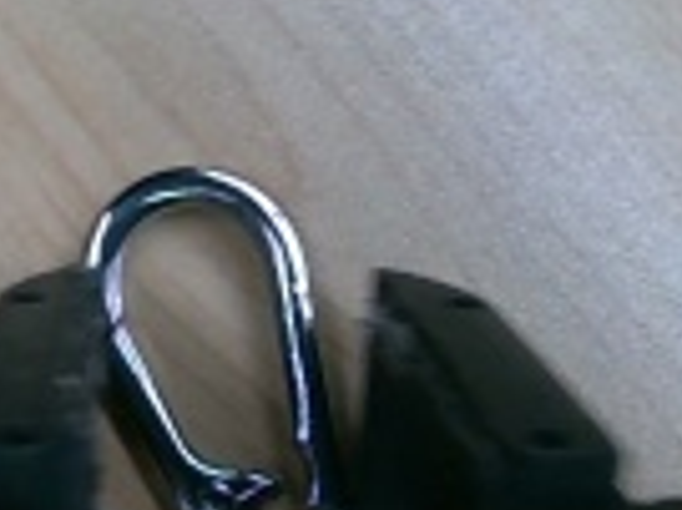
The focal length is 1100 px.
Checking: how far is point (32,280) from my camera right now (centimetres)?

Maybe 10 centimetres.

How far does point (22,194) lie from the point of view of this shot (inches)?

I'd say 4 inches.

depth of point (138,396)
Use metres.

Close to 0.10 metres.

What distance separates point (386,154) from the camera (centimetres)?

Somewhere near 12 centimetres.

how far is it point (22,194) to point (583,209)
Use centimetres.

Just about 6 centimetres.

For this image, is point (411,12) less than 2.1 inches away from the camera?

No.

